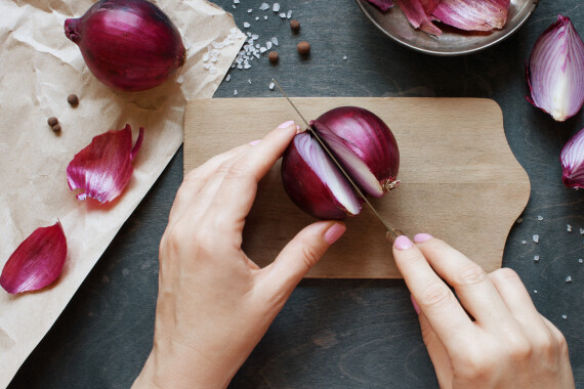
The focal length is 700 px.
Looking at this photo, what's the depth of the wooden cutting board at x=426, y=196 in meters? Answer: 0.467m
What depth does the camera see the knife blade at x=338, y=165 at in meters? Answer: 0.423m
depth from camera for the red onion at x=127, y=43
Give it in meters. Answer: 0.438m
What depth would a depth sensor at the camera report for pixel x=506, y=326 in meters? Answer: 0.395m
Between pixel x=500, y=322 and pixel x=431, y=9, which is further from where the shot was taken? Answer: pixel x=431, y=9
